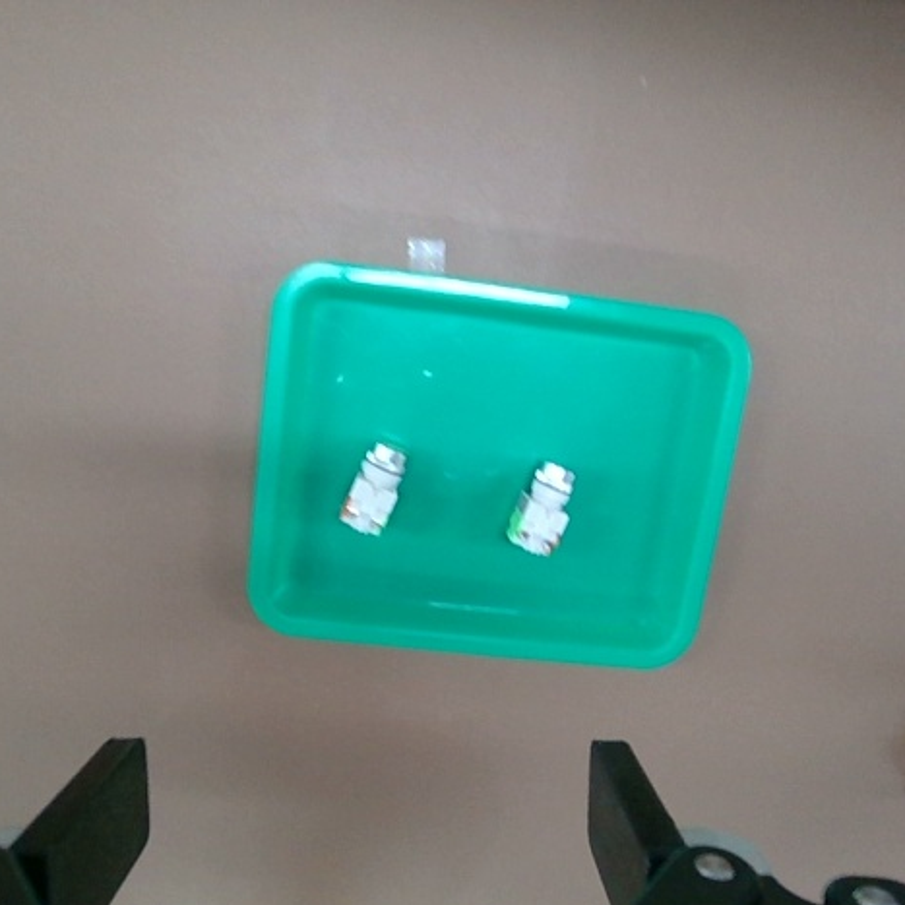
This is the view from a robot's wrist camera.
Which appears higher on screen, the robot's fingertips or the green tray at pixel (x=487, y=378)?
The green tray at pixel (x=487, y=378).
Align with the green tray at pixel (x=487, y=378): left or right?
Right.
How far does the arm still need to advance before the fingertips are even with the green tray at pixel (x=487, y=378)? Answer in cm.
38.9 cm.
